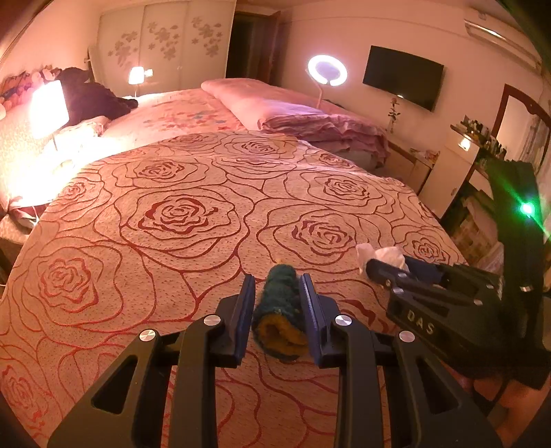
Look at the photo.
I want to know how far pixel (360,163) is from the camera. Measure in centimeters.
100.0cm.

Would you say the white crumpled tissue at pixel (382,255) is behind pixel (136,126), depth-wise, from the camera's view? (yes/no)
No.

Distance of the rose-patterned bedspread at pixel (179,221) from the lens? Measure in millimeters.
189mm.

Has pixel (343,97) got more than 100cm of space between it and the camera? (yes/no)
Yes.

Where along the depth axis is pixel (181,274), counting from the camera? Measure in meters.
0.150m.

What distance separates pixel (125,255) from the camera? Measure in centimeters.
14.8cm.

